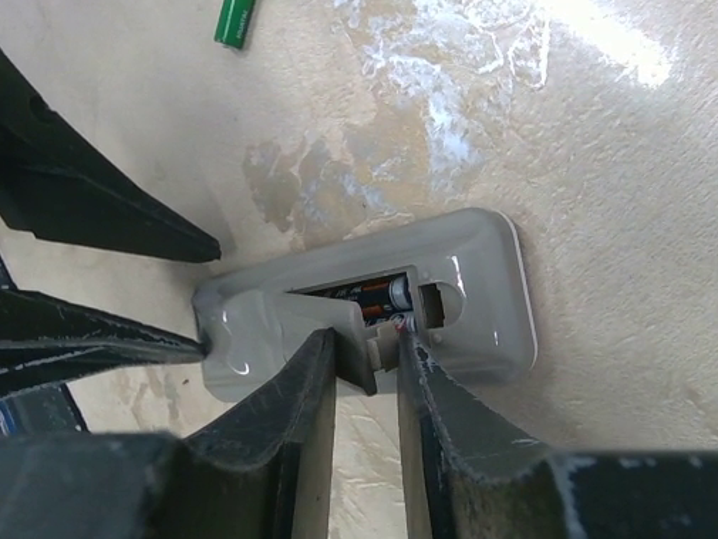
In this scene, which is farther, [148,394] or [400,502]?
[148,394]

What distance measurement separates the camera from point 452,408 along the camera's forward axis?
3.59 inches

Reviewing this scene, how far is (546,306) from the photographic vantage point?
155mm

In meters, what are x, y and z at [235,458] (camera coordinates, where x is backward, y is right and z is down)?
(-0.071, -0.016, 0.024)

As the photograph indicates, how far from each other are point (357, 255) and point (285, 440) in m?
0.096

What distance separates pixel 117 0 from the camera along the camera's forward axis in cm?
27.2

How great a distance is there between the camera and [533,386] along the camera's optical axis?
15.8 centimetres

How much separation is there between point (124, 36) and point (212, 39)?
0.066m

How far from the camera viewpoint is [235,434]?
0.262 ft

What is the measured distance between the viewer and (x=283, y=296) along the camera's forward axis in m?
0.179

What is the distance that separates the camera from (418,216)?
0.178 m

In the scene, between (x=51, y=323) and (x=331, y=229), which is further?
(x=331, y=229)

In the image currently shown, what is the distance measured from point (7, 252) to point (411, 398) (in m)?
0.341

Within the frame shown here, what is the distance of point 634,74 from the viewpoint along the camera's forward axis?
0.458ft

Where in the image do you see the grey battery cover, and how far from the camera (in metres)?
[359,342], 0.139 metres

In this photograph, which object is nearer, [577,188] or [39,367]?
[577,188]

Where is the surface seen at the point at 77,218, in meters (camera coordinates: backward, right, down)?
(-0.195, -0.097, -0.018)

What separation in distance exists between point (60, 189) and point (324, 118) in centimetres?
9.0
